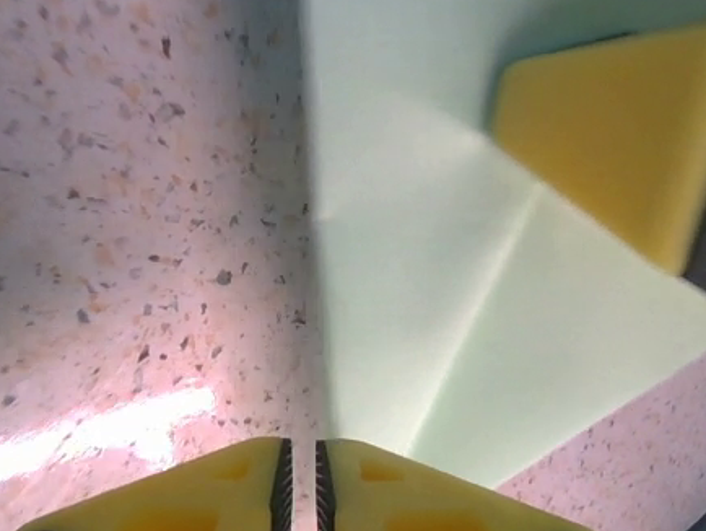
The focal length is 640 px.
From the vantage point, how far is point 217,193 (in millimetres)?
130

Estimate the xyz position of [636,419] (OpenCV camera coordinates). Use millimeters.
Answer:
(127, 69, 300)

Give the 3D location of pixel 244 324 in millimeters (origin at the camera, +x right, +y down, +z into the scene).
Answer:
(-24, 13, 141)

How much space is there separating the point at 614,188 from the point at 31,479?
0.112 metres

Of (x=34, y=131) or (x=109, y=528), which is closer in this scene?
(x=109, y=528)

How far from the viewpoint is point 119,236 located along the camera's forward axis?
0.383ft

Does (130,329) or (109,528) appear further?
(130,329)

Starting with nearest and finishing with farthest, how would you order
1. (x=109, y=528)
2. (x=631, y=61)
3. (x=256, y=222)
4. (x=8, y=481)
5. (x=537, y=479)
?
(x=109, y=528) < (x=631, y=61) < (x=8, y=481) < (x=256, y=222) < (x=537, y=479)

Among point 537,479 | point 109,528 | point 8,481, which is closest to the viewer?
point 109,528

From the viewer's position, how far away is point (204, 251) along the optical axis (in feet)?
0.427

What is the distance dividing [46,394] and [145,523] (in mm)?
57

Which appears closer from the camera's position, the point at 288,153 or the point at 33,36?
the point at 33,36

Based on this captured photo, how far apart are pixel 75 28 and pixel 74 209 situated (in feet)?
0.104

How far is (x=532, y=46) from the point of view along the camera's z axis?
0.105 meters

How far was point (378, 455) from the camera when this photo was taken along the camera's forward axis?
0.083 m

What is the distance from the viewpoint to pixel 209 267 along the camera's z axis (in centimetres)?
13.1

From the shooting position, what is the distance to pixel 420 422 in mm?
169

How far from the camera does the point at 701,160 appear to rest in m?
0.088

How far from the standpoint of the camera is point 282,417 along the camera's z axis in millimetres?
154

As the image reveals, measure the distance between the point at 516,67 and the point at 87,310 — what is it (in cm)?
8.8

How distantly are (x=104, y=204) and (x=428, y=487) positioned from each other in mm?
76

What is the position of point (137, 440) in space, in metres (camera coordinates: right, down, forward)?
(-0.044, 0.036, 0.128)

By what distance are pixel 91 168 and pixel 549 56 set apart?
8.1 cm
